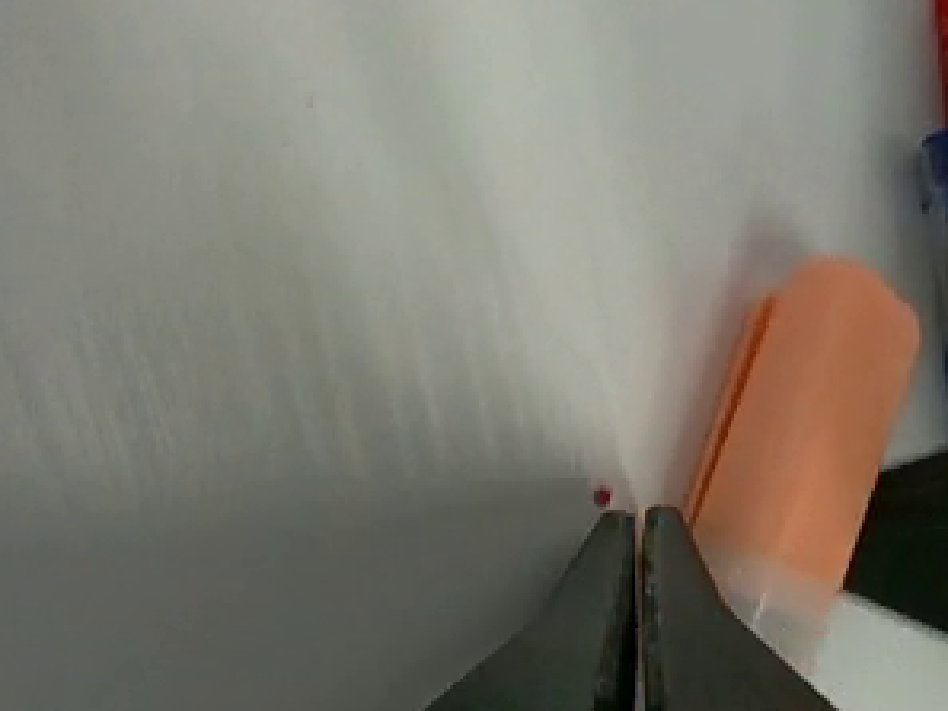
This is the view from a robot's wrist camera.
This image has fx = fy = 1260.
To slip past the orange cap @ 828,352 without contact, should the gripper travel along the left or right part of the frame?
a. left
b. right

a. left

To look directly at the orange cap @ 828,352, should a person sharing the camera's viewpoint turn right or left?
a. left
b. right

b. right

